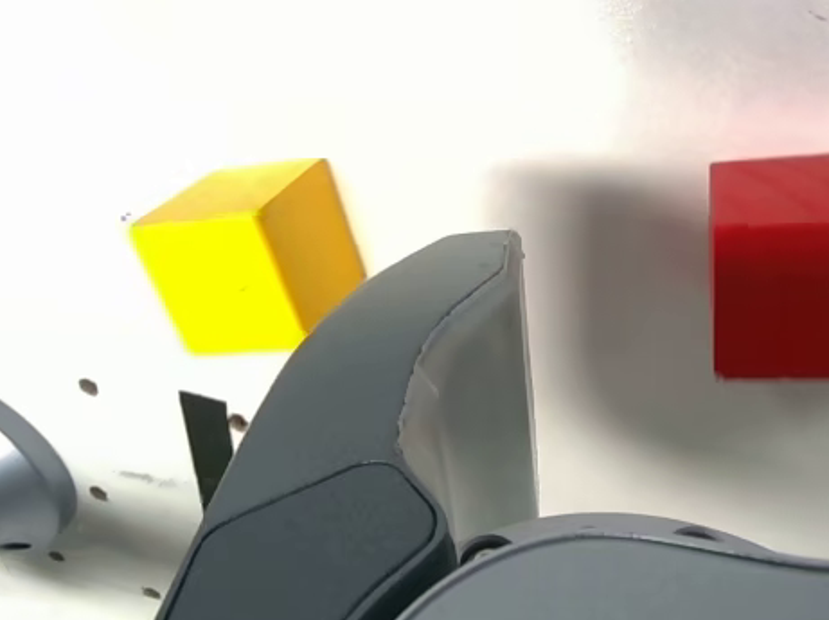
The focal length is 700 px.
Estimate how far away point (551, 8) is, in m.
0.168
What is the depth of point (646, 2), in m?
0.163
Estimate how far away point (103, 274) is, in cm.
24.3
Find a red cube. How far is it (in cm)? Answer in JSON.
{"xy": [811, 265], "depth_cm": 14.4}
